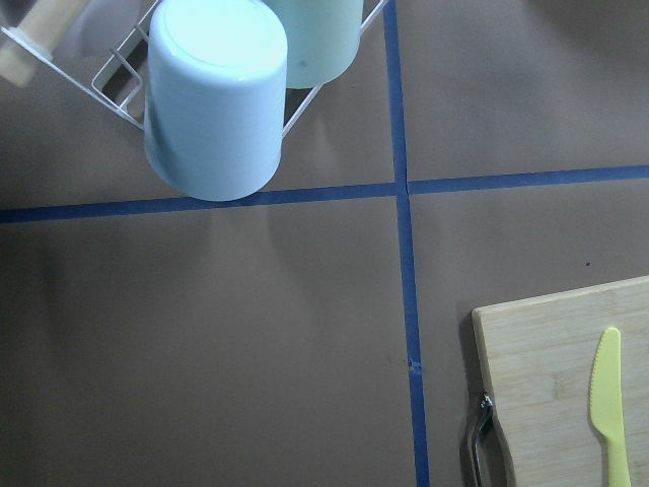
distance pixel (261,279) to pixel (289,163) (inches) = 3.5
viewer distance to pixel (430,457) (inches) = 13.9
estimated depth of pixel (589,80) (inches) = 14.0
